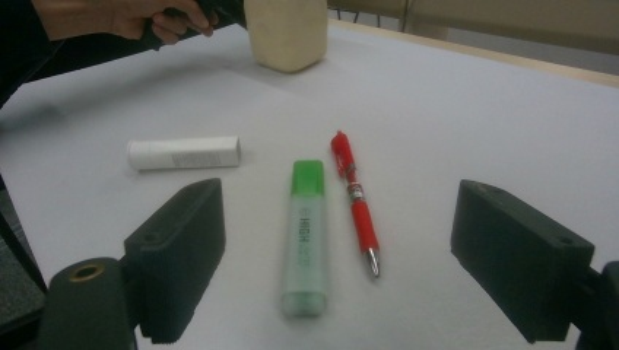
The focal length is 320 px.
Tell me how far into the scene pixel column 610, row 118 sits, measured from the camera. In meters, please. 0.298
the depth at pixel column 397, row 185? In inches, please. 9.5
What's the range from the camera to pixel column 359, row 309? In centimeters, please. 17.0
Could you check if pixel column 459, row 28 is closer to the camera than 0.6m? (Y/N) N.
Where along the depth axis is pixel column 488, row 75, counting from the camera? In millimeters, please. 383
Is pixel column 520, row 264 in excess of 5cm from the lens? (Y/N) Y.
